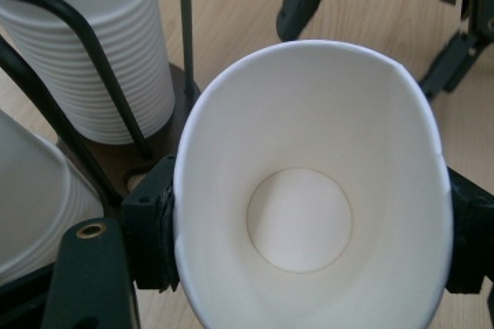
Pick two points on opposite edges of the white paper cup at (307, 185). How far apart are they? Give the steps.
Real size ≈ 6.7 cm
Edge pixels: (174, 185), (449, 185)
Size in the image = 449 - 174 = 275 px
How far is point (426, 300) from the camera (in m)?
0.067
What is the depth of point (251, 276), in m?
0.105
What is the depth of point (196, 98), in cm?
23.9
